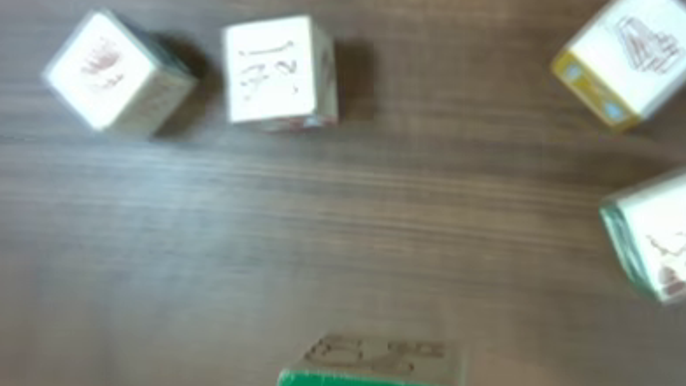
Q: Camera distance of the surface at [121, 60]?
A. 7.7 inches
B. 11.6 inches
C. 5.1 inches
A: A.
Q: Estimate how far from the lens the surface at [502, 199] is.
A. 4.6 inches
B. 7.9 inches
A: B.
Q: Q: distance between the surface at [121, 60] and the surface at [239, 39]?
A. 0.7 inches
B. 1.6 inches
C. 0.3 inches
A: B.
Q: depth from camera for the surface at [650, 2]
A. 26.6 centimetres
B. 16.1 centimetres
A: B.
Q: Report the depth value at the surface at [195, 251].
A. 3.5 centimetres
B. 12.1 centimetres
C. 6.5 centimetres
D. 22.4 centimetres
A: D.
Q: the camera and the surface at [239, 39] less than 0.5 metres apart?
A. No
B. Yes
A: B.
